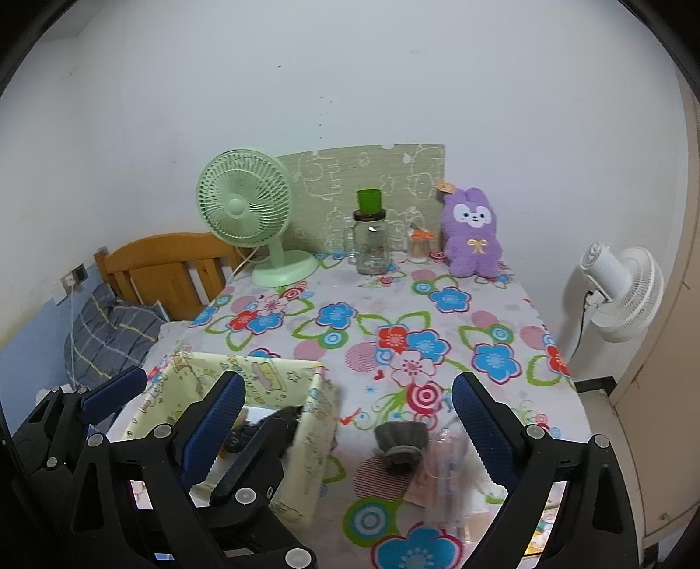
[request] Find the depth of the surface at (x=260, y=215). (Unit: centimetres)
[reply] Roughly 48.8 cm from the viewpoint.
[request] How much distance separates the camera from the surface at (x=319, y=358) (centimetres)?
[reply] I'd estimate 40.7 cm.
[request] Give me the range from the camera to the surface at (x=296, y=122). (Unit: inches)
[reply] Close to 22.3 in.
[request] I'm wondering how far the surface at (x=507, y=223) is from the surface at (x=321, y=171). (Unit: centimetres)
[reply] 51.2 cm or so.
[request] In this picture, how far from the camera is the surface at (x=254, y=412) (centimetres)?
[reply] 30.8 cm or so.
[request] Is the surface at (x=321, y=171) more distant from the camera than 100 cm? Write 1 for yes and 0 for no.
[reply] 0
